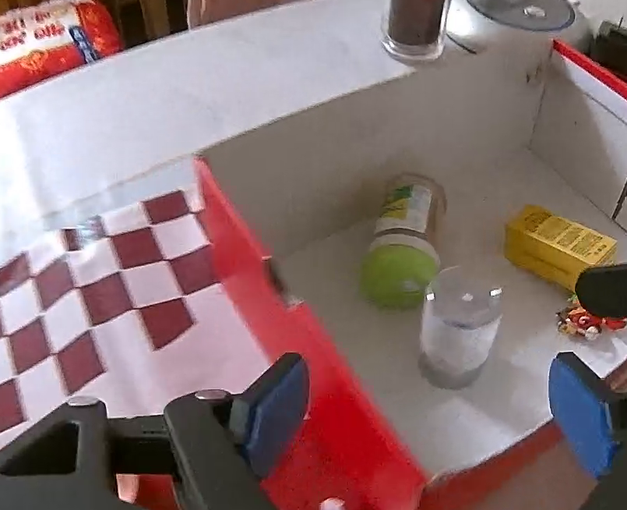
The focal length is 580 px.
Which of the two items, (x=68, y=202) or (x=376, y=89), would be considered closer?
(x=376, y=89)

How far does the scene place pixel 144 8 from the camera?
34.05 inches

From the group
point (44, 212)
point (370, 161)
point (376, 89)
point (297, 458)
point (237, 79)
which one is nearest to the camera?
point (297, 458)

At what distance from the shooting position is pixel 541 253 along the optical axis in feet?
1.14

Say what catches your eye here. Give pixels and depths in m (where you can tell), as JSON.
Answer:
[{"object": "checkered packet", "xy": [86, 281], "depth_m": 0.365}, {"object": "yellow carton", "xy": [557, 244], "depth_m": 0.337}, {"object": "green-lidded jar", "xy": [402, 240], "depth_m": 0.336}, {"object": "small red toy", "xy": [591, 321]}, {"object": "open red-and-white box", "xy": [358, 375]}, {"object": "silver can", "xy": [462, 325], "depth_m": 0.273}]

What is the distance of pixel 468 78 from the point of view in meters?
0.37

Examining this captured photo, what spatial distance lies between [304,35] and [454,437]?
425 millimetres

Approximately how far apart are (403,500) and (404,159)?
24.1 centimetres

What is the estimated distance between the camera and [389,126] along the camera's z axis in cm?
36.4

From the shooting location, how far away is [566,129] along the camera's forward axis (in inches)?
15.96

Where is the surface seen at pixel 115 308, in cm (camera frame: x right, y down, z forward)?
(-12.6, 3.4, 35.5)

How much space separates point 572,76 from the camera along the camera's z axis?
14.88 inches

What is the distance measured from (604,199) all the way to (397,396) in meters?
0.22

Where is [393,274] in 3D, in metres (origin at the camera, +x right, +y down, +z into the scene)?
(0.046, 0.011, 0.335)

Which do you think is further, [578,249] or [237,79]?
[237,79]

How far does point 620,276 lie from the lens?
6.70 inches

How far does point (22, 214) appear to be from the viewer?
0.42m

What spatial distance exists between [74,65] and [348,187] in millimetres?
743
